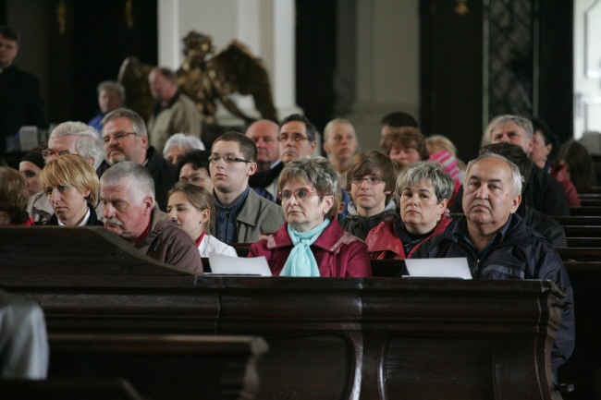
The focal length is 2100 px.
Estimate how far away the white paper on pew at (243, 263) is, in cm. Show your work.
Opposite edges: (209, 263), (269, 266)
Real span ~ 20.9 cm
Span in the image = sqrt((269 - 209)**2 + (266 - 263)**2) = 60 px
Depth = focal length * real span / span in the image = 2100 * 20.9 / 60 = 731.5 cm
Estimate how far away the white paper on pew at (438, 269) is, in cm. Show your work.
Opposite edges: (406, 268), (469, 268)
Real span ~ 21.5 cm
Span in the image = 469 - 406 = 63 px
Depth = focal length * real span / span in the image = 2100 * 21.5 / 63 = 716.7 cm
